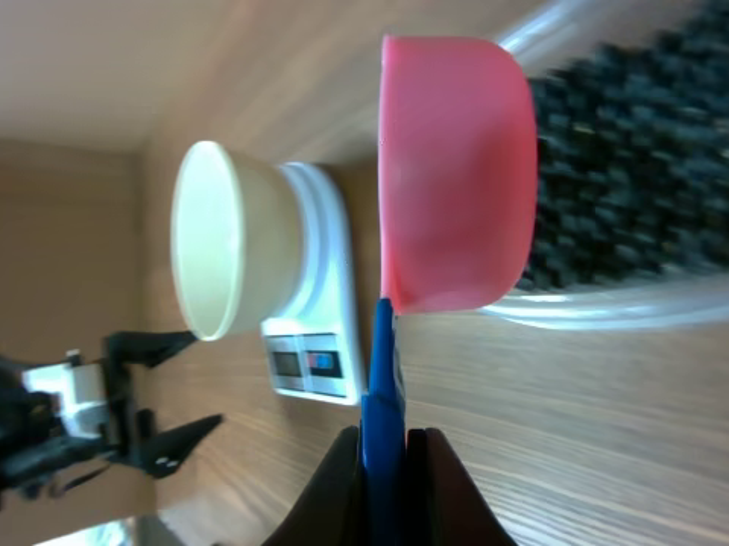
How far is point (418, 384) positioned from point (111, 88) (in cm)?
75.3

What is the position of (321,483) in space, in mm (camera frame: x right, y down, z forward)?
(-6, 30, 70)

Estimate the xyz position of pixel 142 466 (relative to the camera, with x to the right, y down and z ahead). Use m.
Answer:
(-0.198, 0.173, 0.451)

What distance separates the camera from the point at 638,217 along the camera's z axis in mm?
182

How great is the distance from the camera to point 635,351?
0.229 meters

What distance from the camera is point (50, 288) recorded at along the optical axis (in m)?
1.015

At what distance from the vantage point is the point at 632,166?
0.182 meters

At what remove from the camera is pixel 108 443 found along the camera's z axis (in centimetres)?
45.7

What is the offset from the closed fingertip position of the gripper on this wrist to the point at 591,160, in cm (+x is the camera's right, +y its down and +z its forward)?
(8.6, -8.1, 9.9)

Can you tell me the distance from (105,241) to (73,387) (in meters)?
0.746

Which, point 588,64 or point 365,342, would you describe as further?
point 365,342

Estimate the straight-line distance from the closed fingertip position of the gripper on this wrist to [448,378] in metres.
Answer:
0.250

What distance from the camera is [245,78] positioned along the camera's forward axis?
0.606 m

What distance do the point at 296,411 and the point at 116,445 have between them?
6.59 inches

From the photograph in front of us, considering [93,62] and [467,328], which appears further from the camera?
[93,62]

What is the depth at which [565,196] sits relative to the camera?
8.07 inches

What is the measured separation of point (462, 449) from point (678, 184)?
22.3 cm

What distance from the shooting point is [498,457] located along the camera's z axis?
11.87 inches

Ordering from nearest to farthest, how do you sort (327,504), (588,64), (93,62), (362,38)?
(327,504) < (588,64) < (362,38) < (93,62)

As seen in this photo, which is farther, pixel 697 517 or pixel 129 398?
pixel 129 398

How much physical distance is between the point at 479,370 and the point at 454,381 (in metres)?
0.025

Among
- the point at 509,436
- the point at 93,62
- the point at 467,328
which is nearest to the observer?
the point at 509,436

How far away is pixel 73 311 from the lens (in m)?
1.034

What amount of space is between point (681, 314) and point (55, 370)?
462mm

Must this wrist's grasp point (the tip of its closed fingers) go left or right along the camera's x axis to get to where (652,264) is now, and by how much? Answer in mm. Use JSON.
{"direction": "right", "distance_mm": 104}

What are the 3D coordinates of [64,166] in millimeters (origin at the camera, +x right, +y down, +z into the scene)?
(-615, -221, 1048)

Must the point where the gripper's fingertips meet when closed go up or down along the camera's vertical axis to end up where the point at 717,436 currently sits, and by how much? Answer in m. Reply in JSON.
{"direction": "down", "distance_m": 0.036}
